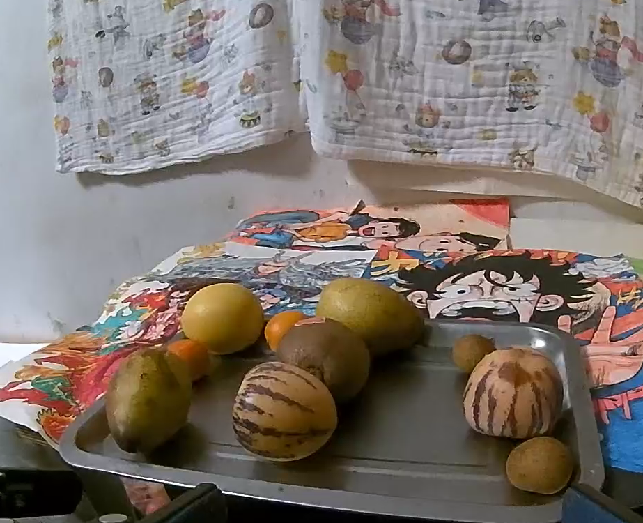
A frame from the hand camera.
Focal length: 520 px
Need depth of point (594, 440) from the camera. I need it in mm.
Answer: 210
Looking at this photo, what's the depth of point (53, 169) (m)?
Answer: 0.926
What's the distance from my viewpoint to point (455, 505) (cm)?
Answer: 19.0
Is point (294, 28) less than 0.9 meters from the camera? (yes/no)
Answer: Yes.
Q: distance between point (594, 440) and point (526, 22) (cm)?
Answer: 52.1
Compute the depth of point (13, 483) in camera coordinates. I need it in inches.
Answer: 6.0
